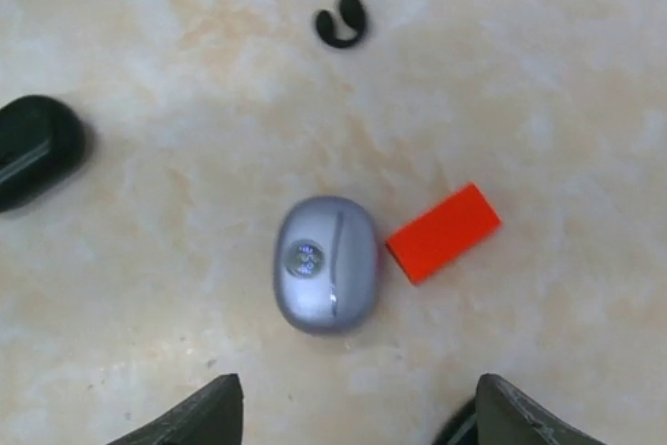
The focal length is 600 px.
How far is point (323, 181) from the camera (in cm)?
29.2
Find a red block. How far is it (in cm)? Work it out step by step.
Location: (425, 245)
Endpoints: (398, 264), (487, 203)
Apparent size = sqrt((487 - 398)**2 + (264 - 203)**2) = 108 px
Real size ~ 5.1 cm
Distance from the camera = focal length * real size / apparent size = 600 * 5.1 / 108 = 28.3 cm
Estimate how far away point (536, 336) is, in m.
0.289
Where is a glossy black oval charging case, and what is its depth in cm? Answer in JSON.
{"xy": [15, 153], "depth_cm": 26.5}
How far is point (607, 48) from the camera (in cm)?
30.3
